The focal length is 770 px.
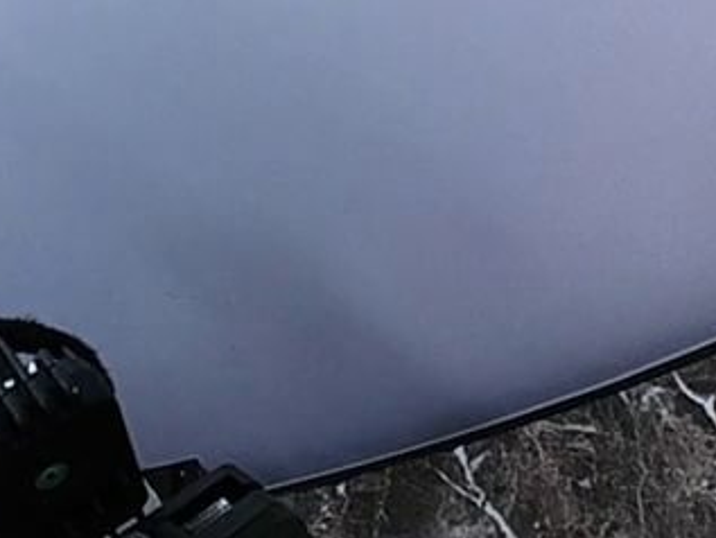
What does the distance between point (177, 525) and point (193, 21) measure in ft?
0.962

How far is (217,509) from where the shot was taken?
19.9cm

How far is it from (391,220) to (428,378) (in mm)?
135

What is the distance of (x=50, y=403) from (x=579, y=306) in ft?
1.521

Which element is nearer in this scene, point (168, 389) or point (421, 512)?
point (421, 512)

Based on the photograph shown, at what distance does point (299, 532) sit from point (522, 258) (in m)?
0.354

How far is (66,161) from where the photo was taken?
1.417 feet

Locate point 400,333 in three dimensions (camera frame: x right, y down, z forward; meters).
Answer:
(0.029, 0.044, 0.530)

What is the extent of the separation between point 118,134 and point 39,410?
32.8 cm

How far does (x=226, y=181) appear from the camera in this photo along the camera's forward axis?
0.454m

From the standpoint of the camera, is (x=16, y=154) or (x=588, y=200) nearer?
(x=16, y=154)

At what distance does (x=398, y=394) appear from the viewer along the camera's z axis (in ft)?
1.833

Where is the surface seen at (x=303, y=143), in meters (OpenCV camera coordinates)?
(-0.032, -0.073, 0.447)

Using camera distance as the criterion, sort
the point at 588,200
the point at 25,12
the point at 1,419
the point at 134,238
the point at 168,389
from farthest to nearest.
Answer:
the point at 168,389 > the point at 588,200 > the point at 134,238 > the point at 25,12 > the point at 1,419

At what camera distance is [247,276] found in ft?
1.607

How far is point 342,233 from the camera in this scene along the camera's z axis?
19.02 inches

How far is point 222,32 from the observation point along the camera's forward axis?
40.6cm

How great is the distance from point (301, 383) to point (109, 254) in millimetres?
163

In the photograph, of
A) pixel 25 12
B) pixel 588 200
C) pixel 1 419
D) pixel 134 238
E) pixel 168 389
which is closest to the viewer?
pixel 1 419

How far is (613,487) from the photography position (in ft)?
1.508

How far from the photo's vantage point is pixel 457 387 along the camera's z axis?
564mm

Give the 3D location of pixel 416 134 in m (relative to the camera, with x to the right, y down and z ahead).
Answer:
(0.035, -0.079, 0.455)
